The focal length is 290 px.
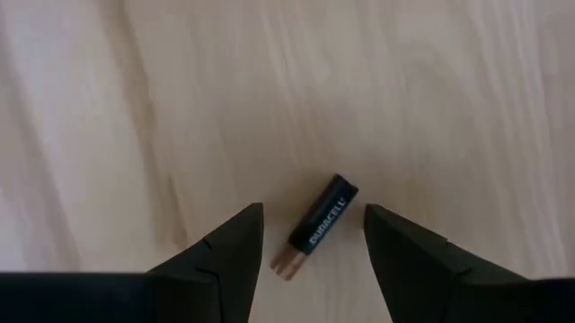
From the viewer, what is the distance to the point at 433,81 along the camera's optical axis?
0.333 feet

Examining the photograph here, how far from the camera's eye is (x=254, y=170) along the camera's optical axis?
4.30 inches

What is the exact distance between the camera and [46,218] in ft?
0.38

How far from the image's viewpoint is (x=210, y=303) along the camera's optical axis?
0.175ft

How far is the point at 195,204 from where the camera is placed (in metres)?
0.11

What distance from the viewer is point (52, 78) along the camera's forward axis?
0.11 meters

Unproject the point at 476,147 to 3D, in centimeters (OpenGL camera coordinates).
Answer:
(6.7, 0.6, -10.3)

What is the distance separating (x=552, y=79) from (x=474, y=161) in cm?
3.7

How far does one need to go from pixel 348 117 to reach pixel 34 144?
0.397 feet

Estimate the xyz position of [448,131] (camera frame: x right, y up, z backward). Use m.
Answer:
(0.057, 0.012, -0.103)

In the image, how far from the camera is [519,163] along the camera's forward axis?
0.338 ft

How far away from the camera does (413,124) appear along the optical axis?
104mm

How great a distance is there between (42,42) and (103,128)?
0.04 metres

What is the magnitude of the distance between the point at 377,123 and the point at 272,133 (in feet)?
0.12
